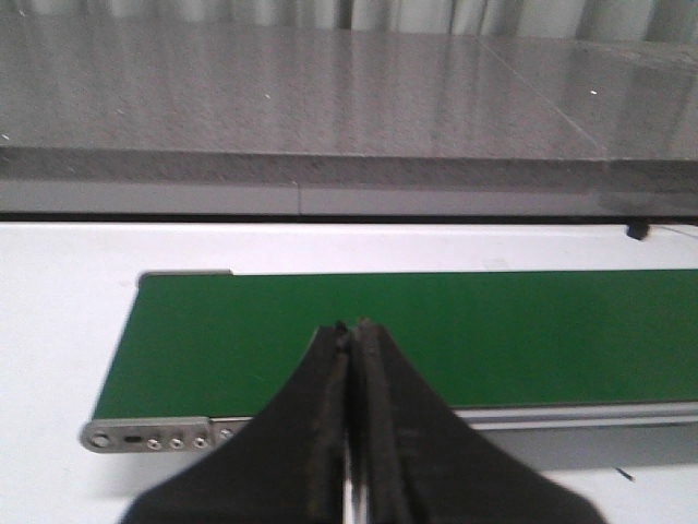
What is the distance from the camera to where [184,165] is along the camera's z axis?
619 millimetres

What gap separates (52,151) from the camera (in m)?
0.599

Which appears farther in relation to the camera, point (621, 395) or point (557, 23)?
point (557, 23)

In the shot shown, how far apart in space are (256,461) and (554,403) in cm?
34.6

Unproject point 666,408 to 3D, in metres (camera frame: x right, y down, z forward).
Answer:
(0.220, 0.119, 0.375)

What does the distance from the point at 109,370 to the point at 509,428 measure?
28.0 centimetres

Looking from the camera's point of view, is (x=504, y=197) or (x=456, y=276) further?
(x=504, y=197)

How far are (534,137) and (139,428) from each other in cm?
57.6

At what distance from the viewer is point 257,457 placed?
0.223 feet

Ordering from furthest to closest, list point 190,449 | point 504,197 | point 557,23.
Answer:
point 557,23
point 504,197
point 190,449

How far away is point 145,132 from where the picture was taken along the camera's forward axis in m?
0.642

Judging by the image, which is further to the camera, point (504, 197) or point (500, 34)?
point (500, 34)

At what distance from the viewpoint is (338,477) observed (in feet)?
0.243

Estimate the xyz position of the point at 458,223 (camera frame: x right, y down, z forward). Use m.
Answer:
(0.142, -0.019, 0.697)

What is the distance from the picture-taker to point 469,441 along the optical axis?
7.3 cm

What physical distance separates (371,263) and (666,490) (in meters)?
0.340

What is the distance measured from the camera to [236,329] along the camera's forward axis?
0.415 m

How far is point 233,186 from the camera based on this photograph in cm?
64.3

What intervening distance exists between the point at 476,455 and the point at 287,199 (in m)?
0.604

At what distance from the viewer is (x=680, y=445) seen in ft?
1.393

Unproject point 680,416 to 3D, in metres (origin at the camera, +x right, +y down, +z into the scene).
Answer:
(0.232, 0.126, 0.379)

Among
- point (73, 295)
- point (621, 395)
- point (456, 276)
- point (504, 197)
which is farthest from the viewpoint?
point (504, 197)

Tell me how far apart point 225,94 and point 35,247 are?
324 mm
